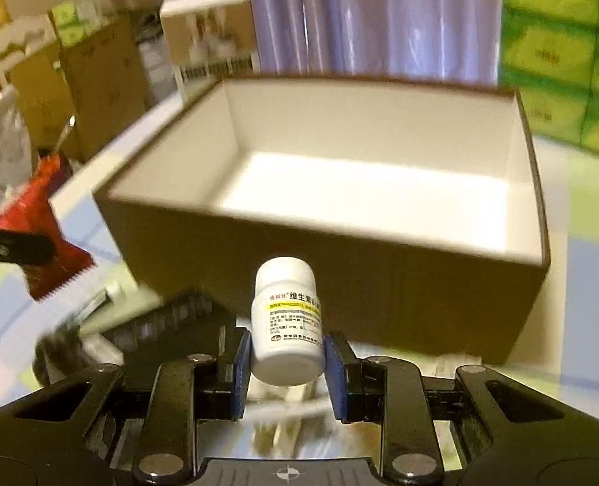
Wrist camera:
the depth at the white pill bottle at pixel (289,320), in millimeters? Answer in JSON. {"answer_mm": 131}
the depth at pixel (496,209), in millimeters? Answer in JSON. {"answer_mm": 429}
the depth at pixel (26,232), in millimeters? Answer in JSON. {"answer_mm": 206}
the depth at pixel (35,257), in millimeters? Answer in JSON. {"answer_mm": 211}
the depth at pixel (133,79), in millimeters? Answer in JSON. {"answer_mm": 1355}
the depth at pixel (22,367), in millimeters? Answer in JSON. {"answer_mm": 347}
